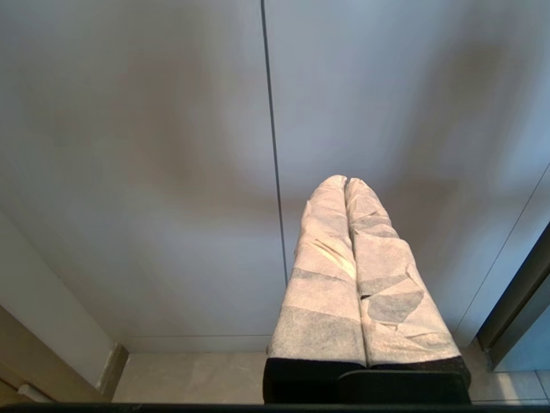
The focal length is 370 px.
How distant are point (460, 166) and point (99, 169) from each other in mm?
584

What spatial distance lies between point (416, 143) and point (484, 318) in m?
0.636

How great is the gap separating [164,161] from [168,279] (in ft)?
1.088

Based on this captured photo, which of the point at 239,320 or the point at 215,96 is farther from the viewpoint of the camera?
the point at 239,320

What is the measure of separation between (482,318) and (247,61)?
87.8 centimetres

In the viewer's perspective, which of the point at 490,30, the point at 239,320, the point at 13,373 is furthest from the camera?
the point at 239,320

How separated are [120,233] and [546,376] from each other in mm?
1162

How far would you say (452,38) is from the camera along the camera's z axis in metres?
0.447

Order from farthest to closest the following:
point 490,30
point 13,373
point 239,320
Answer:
point 239,320 > point 13,373 > point 490,30

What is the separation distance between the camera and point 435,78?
0.485m

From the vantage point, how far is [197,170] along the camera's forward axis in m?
0.614

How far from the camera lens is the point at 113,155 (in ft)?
1.956

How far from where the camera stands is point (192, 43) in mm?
471

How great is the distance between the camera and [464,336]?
1.002 m

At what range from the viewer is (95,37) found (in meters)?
0.471

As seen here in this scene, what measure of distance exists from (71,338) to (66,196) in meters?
0.388

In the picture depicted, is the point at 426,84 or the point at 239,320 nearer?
the point at 426,84

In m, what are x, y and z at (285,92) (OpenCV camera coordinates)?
(0.015, -0.157, 0.512)

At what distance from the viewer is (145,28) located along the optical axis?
0.460m

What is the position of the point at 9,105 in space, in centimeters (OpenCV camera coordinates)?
(-36.0, -13.8, 54.0)

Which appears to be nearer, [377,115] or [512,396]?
[377,115]

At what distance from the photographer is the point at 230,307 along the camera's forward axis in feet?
3.005

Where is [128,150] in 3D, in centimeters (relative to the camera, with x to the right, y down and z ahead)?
(-22.2, -8.5, 58.8)
